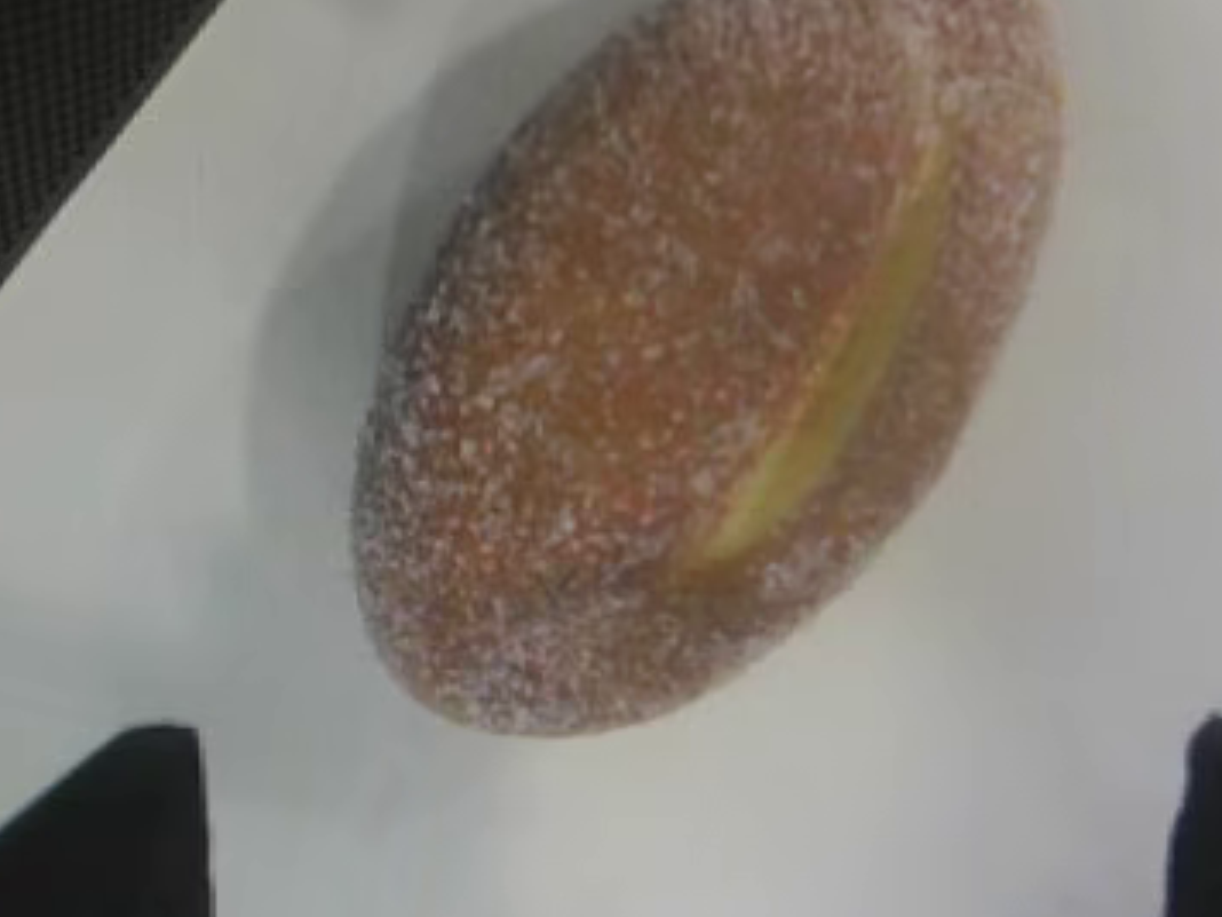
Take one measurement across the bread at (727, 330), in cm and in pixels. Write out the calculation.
Physical span ≈ 5.8 cm
Opposite edges: (495, 169), (934, 475)
Span in the image = √((934 − 495)² + (475 − 169)²) = 535 px
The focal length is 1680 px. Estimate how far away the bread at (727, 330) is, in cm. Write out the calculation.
Depth = focal length × physical span ÷ span in the image = 1680 × 5.8 ÷ 535 = 18.2 cm
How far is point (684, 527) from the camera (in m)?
0.178
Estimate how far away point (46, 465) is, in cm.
23.6
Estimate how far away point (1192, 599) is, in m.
0.230
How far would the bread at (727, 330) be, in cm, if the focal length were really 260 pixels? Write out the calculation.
Depth = focal length × physical span ÷ span in the image = 260 × 5.8 ÷ 535 = 2.8 cm
